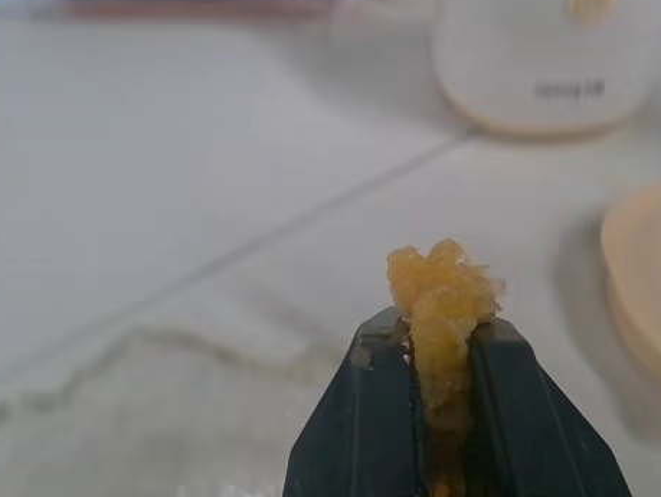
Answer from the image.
Query: What's the z-distance of the point at column 435, row 350 from the camera? Reply in plain English.
Result: Relative to the camera, the point at column 435, row 350 sits at a depth of 0.074 metres.
Query: What distance is the point at column 447, row 324 from the camera at? Reply in plain English.
Result: In this image, the depth of the point at column 447, row 324 is roughly 0.076 metres.
Query: The point at column 641, row 231 is how far from the camera? Reply in plain English.
Result: The point at column 641, row 231 has a depth from the camera of 0.237 metres.
Query: From where this photo was taken, how far away is the point at column 350, row 393? Reply in plain English.
Result: Relative to the camera, the point at column 350, row 393 sits at a depth of 0.068 metres.
